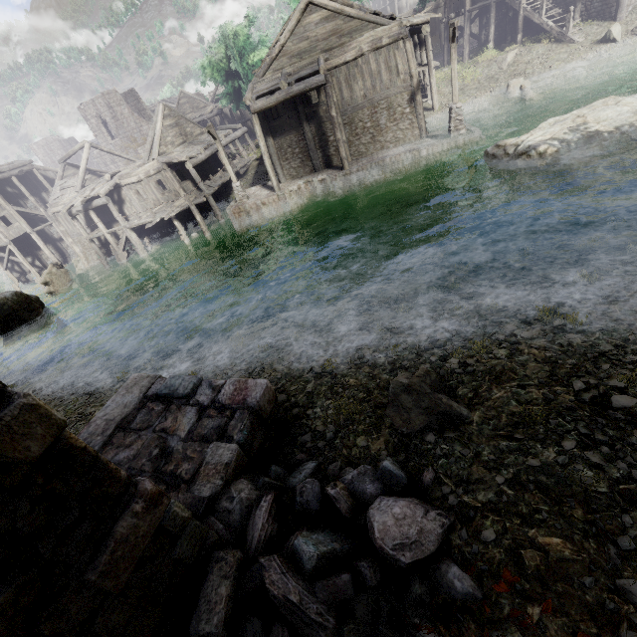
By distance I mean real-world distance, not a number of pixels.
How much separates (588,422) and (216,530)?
4.94 metres

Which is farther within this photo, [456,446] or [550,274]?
[550,274]

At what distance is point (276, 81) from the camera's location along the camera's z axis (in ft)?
59.9

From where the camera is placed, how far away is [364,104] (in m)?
19.7

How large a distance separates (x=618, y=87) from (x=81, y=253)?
42623 mm

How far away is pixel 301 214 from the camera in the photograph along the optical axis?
20281 millimetres

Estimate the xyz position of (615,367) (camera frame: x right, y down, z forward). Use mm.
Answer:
(4511, 748, 4836)

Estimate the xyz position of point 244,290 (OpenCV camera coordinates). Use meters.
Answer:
(-3.34, -1.28, 14.34)

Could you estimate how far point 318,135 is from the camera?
20.9 m

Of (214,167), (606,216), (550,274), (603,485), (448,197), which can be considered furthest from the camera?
(214,167)

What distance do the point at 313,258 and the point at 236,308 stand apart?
4.16 metres

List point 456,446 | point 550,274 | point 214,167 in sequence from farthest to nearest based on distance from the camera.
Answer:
point 214,167 → point 550,274 → point 456,446

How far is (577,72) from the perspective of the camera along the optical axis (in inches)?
768

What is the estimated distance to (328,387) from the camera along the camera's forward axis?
6711mm

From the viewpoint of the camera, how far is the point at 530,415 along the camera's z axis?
15.1 feet

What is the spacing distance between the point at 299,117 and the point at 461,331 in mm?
18998

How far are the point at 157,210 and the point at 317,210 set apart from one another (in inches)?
565

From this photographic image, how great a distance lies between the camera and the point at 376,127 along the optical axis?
806 inches

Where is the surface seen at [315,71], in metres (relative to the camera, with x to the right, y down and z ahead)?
(-0.21, -14.60, 18.80)

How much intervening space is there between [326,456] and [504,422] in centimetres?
270

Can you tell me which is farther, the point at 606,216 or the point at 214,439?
the point at 606,216

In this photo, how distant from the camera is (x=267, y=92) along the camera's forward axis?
64.1 feet
